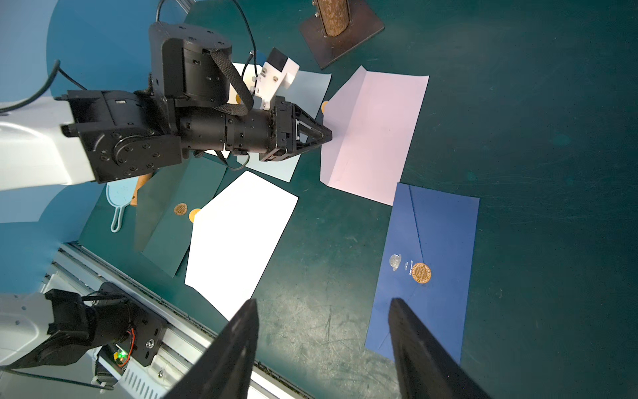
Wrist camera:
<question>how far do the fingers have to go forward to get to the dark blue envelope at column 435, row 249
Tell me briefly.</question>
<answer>18.3 cm in the pointing direction.</answer>
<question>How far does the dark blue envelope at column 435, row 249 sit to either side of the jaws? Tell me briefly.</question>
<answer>I'd say 16.1 cm right.</answer>
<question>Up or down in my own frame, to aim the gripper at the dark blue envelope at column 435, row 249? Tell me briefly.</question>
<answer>It's down.</answer>
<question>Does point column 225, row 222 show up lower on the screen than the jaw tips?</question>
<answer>No.</answer>
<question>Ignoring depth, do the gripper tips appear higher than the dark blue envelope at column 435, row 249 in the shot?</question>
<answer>No.</answer>
